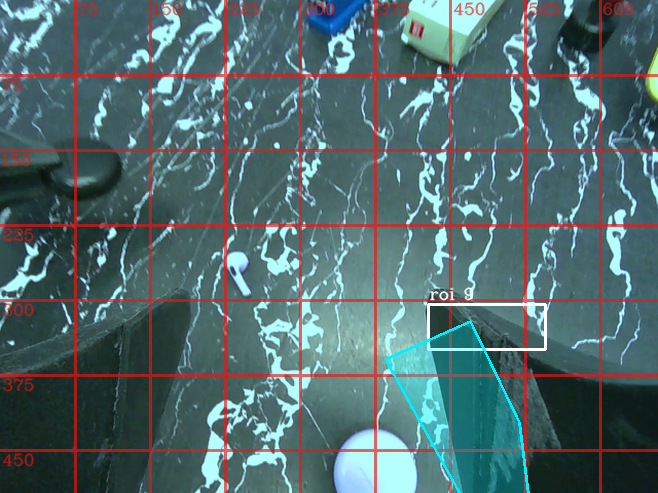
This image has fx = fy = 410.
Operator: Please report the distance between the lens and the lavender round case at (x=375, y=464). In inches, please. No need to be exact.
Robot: 9
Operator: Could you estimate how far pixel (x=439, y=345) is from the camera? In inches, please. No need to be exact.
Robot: 5
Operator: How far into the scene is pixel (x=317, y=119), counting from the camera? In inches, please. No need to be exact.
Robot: 13
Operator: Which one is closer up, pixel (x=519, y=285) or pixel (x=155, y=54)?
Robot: pixel (x=519, y=285)
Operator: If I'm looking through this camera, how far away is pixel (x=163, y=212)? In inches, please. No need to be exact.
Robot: 12
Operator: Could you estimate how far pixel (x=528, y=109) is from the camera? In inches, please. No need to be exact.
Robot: 13
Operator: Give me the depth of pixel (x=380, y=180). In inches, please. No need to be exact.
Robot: 13
